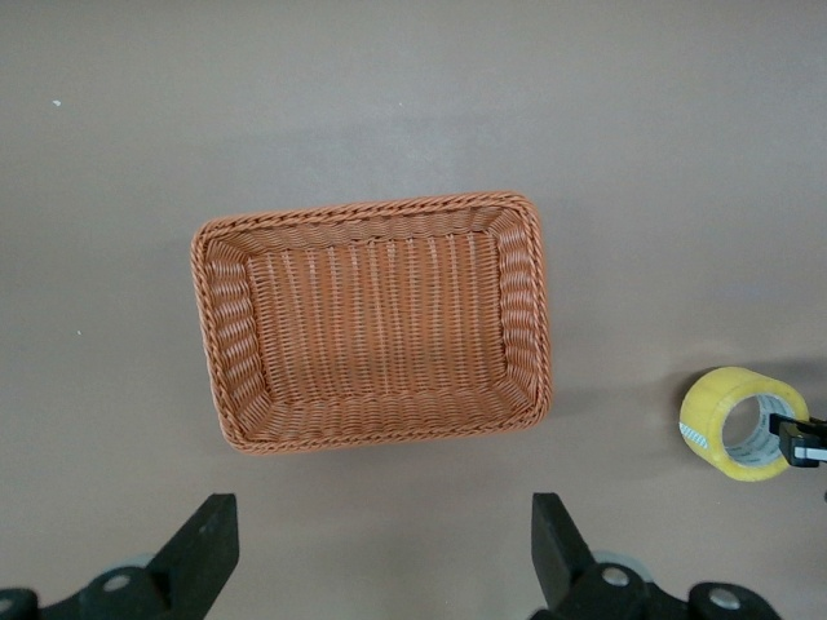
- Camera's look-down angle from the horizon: 81 deg
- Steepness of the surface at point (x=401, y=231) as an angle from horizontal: 58 deg
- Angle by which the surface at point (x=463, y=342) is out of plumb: 90 deg
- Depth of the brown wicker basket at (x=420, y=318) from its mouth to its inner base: 6.3 centimetres
